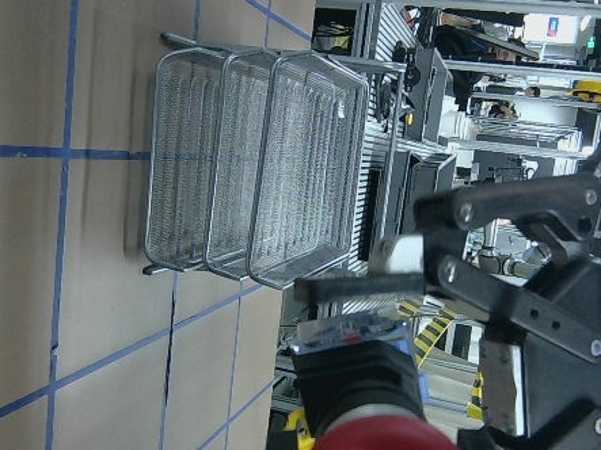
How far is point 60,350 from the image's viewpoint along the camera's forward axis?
65.8 centimetres

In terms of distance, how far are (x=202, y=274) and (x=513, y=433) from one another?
0.78 m

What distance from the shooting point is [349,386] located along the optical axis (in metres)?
0.17

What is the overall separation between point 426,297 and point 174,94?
60.1 centimetres

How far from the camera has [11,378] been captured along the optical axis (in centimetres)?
59.8

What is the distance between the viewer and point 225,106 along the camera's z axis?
2.400 ft

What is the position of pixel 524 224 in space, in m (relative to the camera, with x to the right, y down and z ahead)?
(0.080, 0.000, 0.220)

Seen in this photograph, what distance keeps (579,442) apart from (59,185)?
1.764 feet

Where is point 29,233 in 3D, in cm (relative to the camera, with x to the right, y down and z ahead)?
(-24.9, 0.8, 58.9)

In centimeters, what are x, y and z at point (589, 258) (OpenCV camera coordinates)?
(10.2, 1.2, 21.8)

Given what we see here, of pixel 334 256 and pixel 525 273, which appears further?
pixel 334 256

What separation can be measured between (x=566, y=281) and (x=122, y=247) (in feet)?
1.98

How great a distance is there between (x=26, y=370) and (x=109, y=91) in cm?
29.2

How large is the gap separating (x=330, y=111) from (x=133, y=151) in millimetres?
271

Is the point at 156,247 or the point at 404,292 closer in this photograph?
the point at 404,292

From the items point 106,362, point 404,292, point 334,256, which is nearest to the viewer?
point 404,292

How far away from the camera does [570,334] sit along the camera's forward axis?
0.20 m

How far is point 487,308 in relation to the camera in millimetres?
202

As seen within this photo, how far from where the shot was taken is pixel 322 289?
195 mm

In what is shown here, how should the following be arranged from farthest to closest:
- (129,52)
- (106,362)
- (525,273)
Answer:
(106,362) → (129,52) → (525,273)

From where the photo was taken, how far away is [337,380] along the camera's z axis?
171 mm

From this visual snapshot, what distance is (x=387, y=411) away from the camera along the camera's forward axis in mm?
144

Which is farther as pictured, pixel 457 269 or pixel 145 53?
pixel 145 53
